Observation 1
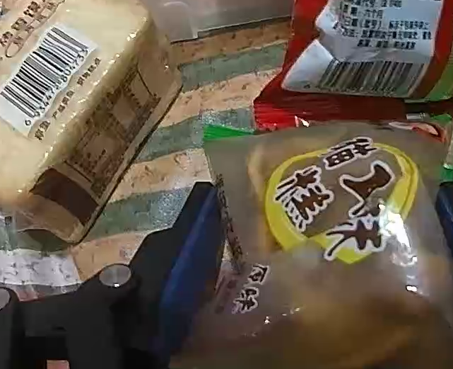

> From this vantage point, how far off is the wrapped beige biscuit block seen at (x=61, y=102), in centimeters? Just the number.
11.5
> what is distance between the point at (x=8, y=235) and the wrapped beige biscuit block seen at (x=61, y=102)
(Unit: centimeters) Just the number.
6.4
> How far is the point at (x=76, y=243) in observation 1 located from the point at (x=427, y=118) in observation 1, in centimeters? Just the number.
12.2
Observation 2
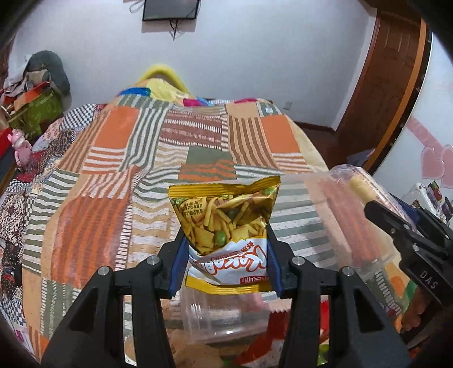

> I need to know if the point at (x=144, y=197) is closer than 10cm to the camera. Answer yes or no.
no
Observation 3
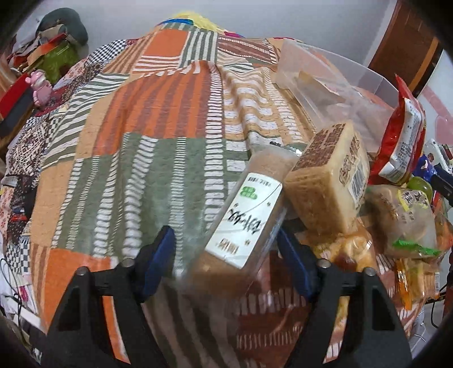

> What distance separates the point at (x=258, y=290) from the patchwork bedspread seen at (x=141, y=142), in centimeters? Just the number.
16.8
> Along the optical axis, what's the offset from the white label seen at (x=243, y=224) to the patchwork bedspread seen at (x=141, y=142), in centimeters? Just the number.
6.0
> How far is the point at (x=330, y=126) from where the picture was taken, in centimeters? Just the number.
10.9
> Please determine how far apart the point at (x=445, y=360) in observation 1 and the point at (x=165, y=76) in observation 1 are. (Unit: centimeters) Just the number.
11.5
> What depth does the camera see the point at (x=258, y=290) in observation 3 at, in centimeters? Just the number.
10.4
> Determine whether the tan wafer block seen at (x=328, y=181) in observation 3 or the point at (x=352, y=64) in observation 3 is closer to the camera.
tan wafer block seen at (x=328, y=181) in observation 3
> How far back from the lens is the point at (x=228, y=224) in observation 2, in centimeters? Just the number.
9.1
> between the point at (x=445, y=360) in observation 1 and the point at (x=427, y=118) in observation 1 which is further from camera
point at (x=427, y=118) in observation 1
